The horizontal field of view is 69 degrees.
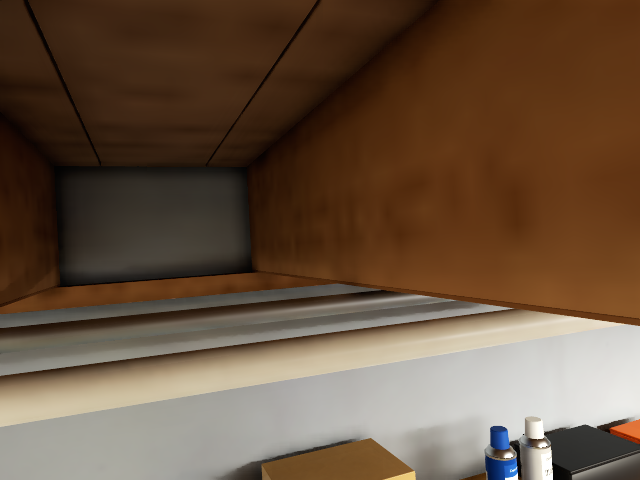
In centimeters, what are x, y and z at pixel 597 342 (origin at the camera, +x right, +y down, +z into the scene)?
(82.3, 30.4, 138.1)

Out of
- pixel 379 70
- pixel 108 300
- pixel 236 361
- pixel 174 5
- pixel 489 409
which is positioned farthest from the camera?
pixel 489 409

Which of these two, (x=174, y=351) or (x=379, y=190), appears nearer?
(x=379, y=190)

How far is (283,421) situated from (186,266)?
405mm

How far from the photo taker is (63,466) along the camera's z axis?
0.881 metres

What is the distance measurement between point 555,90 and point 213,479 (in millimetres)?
991

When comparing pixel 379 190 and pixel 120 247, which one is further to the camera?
pixel 120 247

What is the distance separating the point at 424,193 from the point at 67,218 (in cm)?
76.6

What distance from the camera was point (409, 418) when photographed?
114.8 centimetres

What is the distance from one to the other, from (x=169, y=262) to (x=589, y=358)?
3.981 feet

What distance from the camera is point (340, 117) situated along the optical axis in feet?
1.770

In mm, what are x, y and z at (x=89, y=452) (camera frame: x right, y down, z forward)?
(-444, 409, 897)

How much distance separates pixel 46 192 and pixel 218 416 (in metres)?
0.554

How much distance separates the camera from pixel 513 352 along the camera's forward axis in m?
1.269

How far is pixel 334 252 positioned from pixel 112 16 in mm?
339

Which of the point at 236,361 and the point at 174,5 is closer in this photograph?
the point at 174,5

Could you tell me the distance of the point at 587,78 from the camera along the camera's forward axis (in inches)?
9.58

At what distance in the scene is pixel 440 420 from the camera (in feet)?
3.870

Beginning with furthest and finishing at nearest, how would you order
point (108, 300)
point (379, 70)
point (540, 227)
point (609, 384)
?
point (609, 384) > point (108, 300) > point (379, 70) > point (540, 227)

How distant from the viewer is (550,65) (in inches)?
10.41

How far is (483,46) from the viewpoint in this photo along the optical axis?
1.031ft

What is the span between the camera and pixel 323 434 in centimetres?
106.7

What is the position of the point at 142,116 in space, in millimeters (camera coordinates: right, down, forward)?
(-232, -161, 609)
